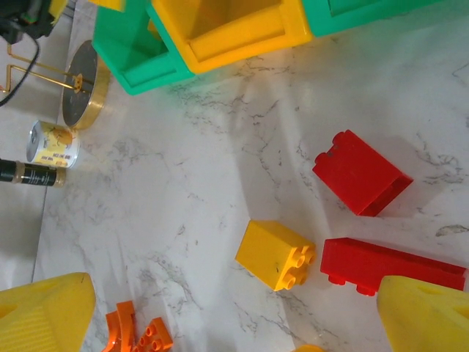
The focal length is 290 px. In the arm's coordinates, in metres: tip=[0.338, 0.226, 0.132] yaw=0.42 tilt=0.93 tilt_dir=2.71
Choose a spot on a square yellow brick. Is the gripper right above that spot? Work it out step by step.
Square yellow brick: at (275, 254)
Spot straight below the gripper: (341, 270)
Gap right in the picture ≈ -0.042 m
Gap up in the picture ≈ 0.008 m
Picture right, in the arm's axes = (cos(yaw), sin(yaw)) = (cos(0.42), sin(0.42)) = (0.913, 0.408)
Picture up, in the arm's axes = (-sin(yaw), cos(yaw)) = (-0.408, 0.913)
Move = gap right * picture right + gap up * picture up = -0.042 * (0.913, 0.408) + 0.008 * (-0.408, 0.913) = (-0.042, -0.010) m
Goal = tip + move = (0.338, 0.226) + (-0.042, -0.010) = (0.296, 0.216) m
Length of the move = sqrt((-0.042)^2 + (-0.010)^2) = 0.043 m
Lined up (within 0.02 m)? 0.043 >= 0.02, so no
